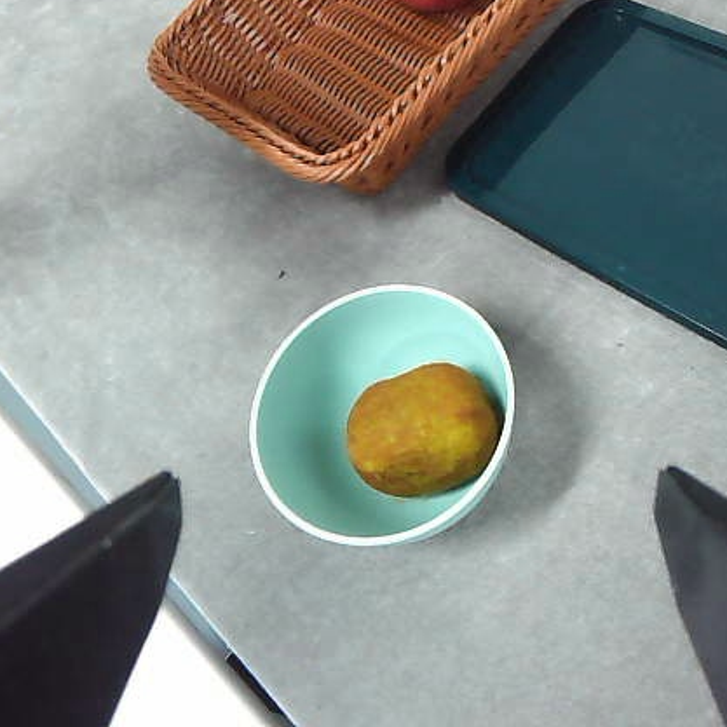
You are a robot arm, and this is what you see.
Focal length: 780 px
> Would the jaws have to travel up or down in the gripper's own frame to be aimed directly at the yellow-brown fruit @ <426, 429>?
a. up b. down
b.
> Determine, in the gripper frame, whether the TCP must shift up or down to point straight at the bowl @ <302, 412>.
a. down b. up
a.
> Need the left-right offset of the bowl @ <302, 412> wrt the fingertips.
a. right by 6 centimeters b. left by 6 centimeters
b.
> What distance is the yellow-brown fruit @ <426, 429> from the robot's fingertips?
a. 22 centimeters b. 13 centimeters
a.
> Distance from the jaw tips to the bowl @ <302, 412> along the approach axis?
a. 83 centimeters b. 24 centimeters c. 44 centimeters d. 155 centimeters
b.
